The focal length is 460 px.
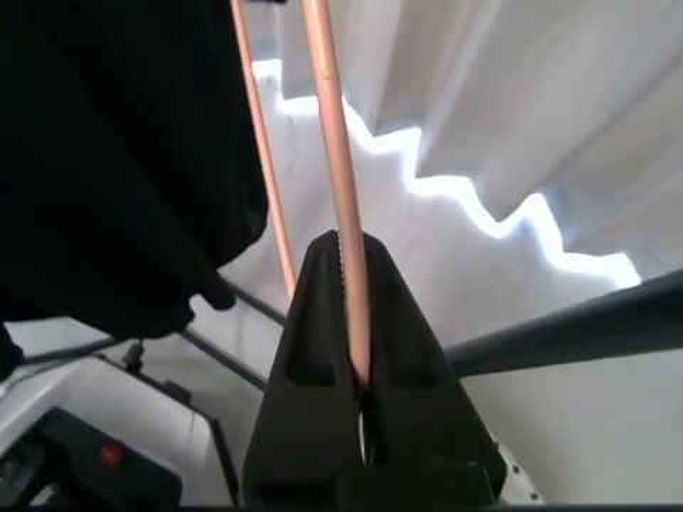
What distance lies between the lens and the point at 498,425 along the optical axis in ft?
3.572

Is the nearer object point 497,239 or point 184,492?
point 184,492

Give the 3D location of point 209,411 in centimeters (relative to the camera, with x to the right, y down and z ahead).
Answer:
(-29.5, 35.0, 101.1)

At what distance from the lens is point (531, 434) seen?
1.093m

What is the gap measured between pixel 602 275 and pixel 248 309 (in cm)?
88.4

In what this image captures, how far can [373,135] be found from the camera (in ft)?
4.022

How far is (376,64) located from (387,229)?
38.9 centimetres

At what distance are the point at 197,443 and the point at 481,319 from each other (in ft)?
2.373

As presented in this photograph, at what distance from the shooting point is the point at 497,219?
3.983 ft

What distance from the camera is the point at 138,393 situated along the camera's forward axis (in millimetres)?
732

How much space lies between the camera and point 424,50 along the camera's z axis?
0.950 metres

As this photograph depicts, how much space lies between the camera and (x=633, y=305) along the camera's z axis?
0.143m

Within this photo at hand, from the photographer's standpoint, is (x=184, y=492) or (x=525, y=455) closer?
(x=184, y=492)

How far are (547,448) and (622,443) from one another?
177 mm

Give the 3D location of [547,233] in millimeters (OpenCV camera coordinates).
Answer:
(514, -55, 1202)

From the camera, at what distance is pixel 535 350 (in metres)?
0.199

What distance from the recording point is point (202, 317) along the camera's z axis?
1056 millimetres

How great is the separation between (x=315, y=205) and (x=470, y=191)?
0.401 metres

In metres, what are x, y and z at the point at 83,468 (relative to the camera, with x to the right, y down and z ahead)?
(-0.377, 0.312, 0.640)

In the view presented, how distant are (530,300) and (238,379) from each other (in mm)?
729

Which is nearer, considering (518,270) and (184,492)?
(184,492)
